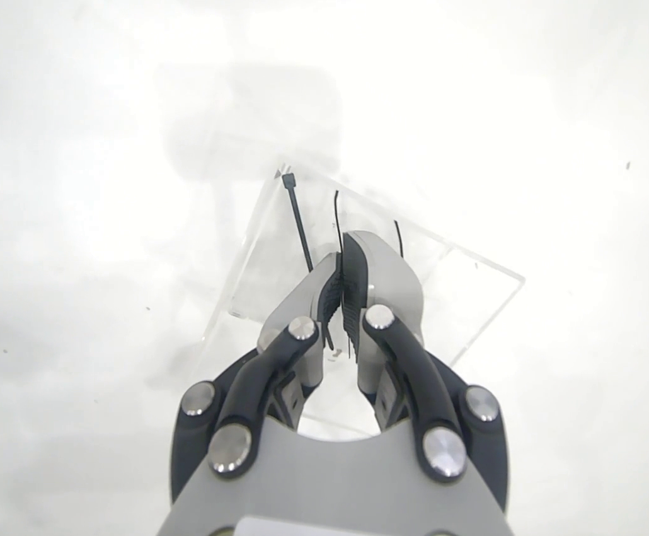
Q: distance camera point (547, 3)
Give it in mm. Answer in JSON.
A: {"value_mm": 88}
Q: What depth would a depth sensor at the camera report for point (123, 94) (mm)? Answer in JSON.
A: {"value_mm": 101}
Q: distance from point (68, 425) to point (344, 234) (mm)? Answer in JSON.
A: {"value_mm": 200}
Q: how far is it point (441, 86) to point (641, 226)
Give it in mm. Answer in JSON.
A: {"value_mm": 125}
Q: Estimate how far point (123, 94) lies from point (147, 3) in the physical scene. Give it in mm. Answer in JSON.
A: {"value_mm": 30}
Q: How much farther from the viewer is point (68, 425) than point (441, 86) (mm)? Answer in JSON.
A: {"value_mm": 81}
Q: Pick the farther one: point (147, 3) or point (641, 226). Answer in JSON.
A: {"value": "point (641, 226)"}
Q: Guess how far point (344, 234) is from the lens. Give it in mm. Answer in JSON.
A: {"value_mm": 121}
